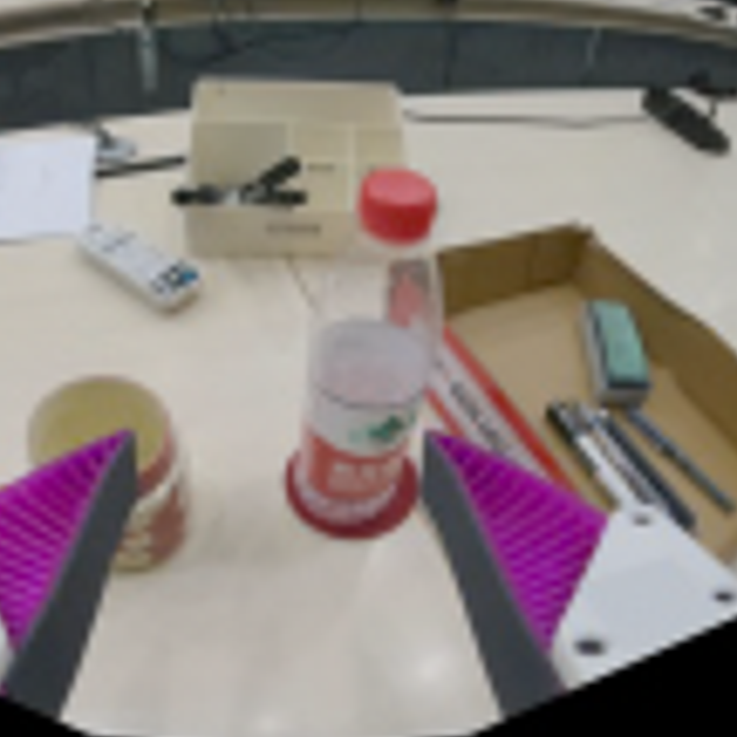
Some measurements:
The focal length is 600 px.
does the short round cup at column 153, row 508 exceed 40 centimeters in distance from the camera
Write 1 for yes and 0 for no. 0
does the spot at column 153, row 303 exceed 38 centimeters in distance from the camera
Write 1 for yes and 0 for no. 1
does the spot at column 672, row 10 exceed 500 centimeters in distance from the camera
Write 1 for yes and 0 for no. 0
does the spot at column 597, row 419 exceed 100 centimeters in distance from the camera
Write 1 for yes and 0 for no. 0
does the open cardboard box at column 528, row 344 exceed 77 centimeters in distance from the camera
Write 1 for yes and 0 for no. 0
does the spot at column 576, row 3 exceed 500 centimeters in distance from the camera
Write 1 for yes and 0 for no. 0
